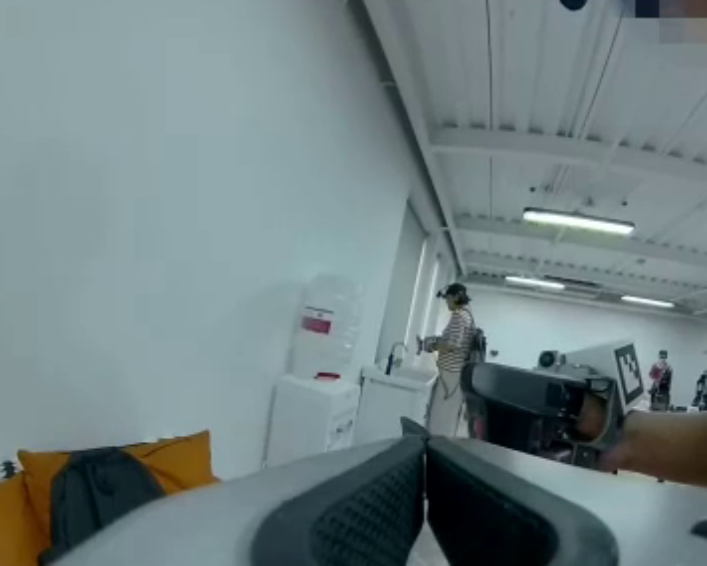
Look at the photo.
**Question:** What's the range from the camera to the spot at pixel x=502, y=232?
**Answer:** 3.468 meters

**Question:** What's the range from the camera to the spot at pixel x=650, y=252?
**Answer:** 2.535 meters

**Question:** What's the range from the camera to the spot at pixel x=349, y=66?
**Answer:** 1.404 meters

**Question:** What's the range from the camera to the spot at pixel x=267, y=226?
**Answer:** 1.149 meters

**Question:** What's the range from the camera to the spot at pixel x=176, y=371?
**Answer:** 0.858 meters

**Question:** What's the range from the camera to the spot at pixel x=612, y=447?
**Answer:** 0.188 meters

